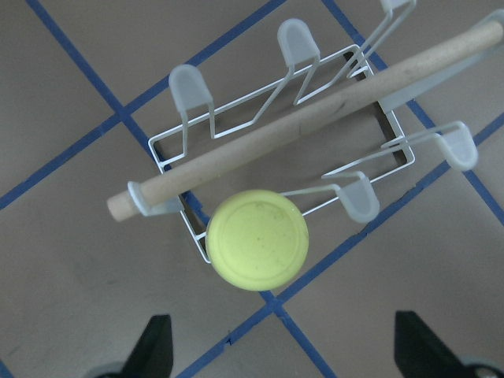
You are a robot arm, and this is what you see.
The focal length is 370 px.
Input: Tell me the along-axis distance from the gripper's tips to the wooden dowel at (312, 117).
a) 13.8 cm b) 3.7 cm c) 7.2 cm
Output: b) 3.7 cm
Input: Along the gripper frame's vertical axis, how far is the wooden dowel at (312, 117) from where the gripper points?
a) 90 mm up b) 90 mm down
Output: a) 90 mm up
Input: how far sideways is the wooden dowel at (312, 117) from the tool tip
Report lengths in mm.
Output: 18 mm right.
